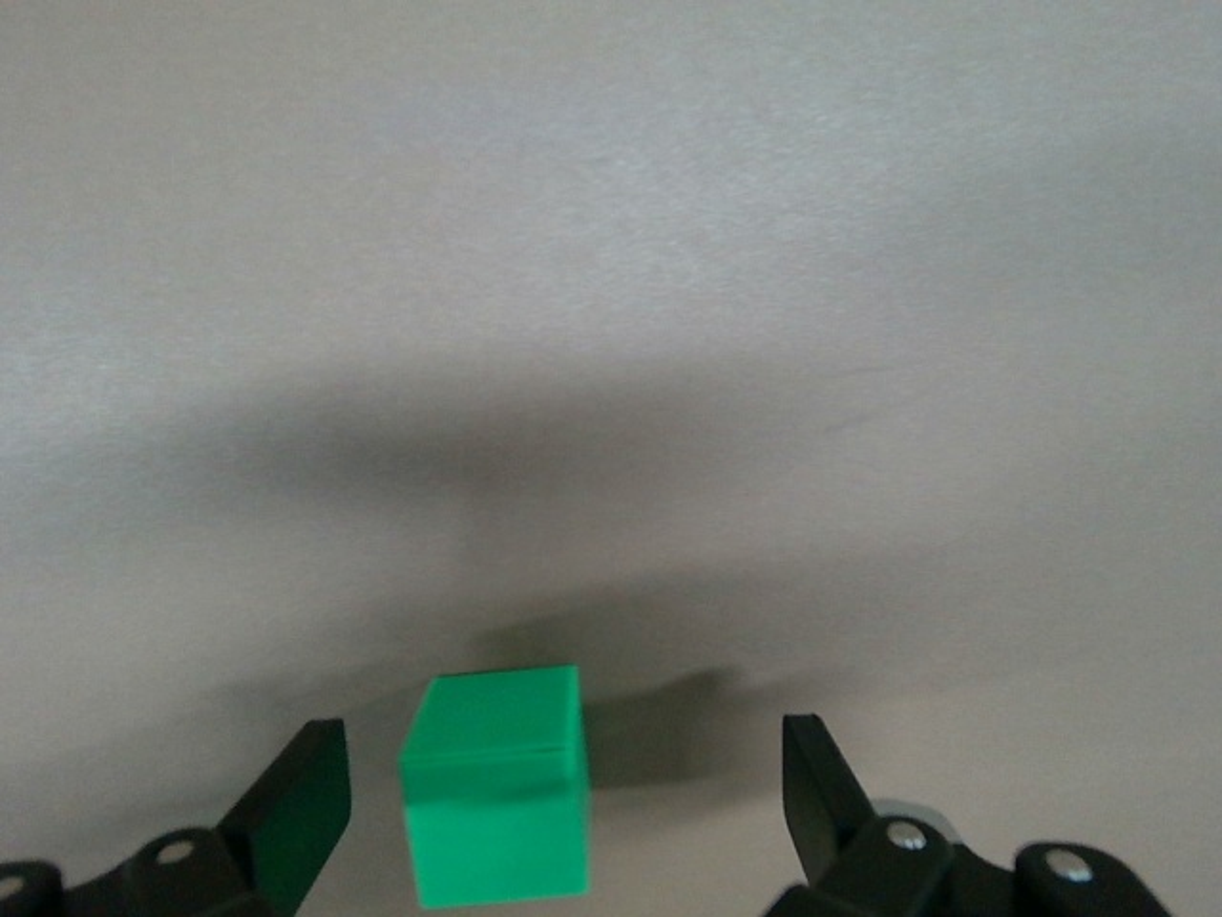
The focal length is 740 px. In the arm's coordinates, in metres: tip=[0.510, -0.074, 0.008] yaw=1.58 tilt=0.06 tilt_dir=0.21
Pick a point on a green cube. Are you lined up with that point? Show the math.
Green cube: at (493, 774)
Spot straight below the gripper: (567, 730)
Error right in the image ≈ -0.013 m
Error up in the image ≈ 0.002 m
Image right, in the arm's axes = (cos(yaw), sin(yaw)) = (cos(1.58), sin(1.58)) = (-0.009, 1.000)
Image up, in the arm's axes = (-sin(yaw), cos(yaw)) = (-1.000, -0.009)
Move = error right × image right + error up × image up = -0.013 × (-0.009, 1.000) + 0.002 × (-1.000, -0.009) = (-0.002, -0.013) m
Target = tip + move = (0.510, -0.074) + (-0.002, -0.013) = (0.508, -0.087) m
Length of the move = √((-0.002)² + (-0.013)²) = 0.013 m
Lined up (within 0.02 m)? 0.013 < 0.02, so yes
